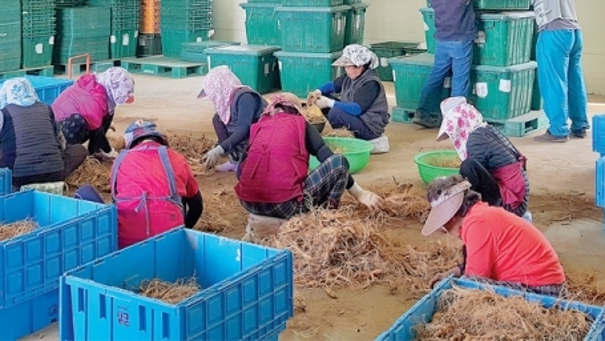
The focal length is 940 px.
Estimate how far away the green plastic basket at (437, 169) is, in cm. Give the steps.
Edge pixels: (417, 170), (458, 157)
True size: about 31.8 cm
Size in pixels = sqrt((458 - 417)^2 + (170 - 157)^2) = 43 px
Depth = focal length * true size / size in pixels = 940 * 31.8 / 43 = 695.2 cm
